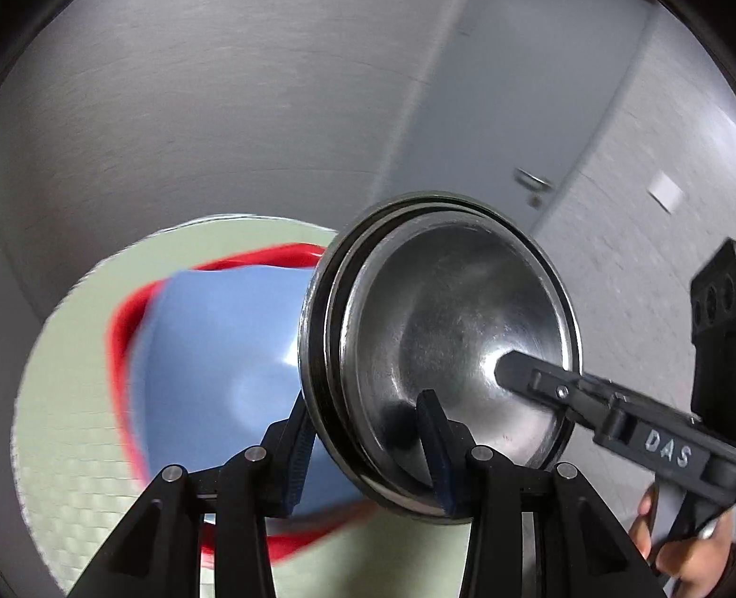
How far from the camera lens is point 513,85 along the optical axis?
845 mm

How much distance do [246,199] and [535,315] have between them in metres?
1.379

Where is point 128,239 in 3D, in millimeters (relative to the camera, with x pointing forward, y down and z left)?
(1054, -307, 1146)

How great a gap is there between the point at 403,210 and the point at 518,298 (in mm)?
79

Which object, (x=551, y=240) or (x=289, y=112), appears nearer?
(x=551, y=240)

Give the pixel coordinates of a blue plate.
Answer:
(213, 353)

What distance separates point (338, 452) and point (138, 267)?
0.313 meters

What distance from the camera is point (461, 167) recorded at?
3.920ft

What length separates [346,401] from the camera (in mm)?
96

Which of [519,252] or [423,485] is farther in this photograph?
[519,252]

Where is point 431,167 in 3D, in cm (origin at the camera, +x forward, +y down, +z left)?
(136.0, -66.4, -31.6)

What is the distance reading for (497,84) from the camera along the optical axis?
0.907m

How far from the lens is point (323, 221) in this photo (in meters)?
1.579

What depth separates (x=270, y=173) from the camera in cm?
122.0

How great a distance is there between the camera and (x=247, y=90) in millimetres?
880

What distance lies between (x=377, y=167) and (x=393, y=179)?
158mm

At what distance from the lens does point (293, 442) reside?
0.254 ft

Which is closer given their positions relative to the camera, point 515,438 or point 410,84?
point 515,438

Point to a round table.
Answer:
(57, 395)
